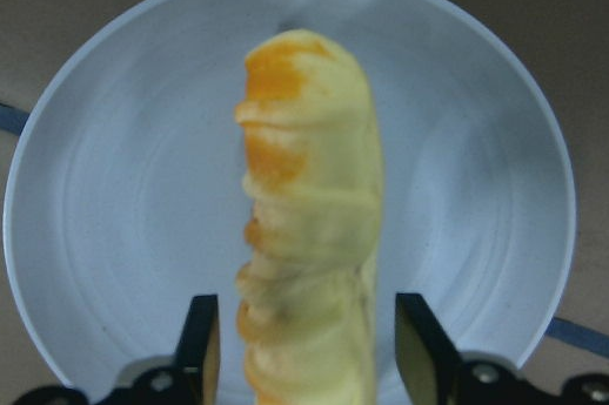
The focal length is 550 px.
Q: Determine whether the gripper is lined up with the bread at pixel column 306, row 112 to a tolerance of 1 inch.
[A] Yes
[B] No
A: [B] No
